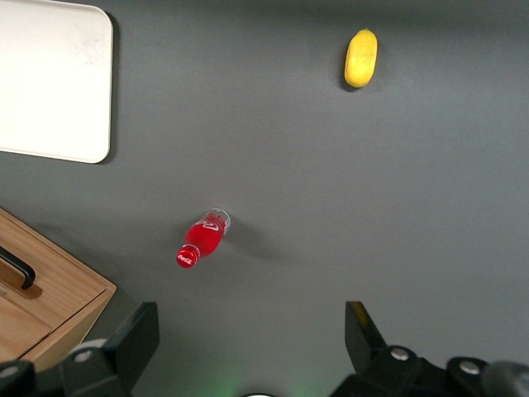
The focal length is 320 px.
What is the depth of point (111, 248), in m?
0.635
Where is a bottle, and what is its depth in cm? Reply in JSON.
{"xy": [202, 239], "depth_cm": 47.7}
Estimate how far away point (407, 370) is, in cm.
8.9
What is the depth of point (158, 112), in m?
0.577
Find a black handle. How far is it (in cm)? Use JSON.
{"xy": [6, 255], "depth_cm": 50.2}
